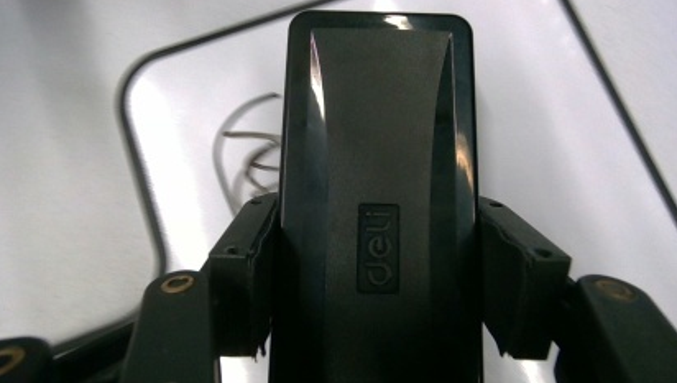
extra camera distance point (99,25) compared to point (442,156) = 5 cm
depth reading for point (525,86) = 12 cm
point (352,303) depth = 7 cm
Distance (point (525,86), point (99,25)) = 15 cm
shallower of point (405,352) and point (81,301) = Point (405,352)
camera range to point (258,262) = 6 cm
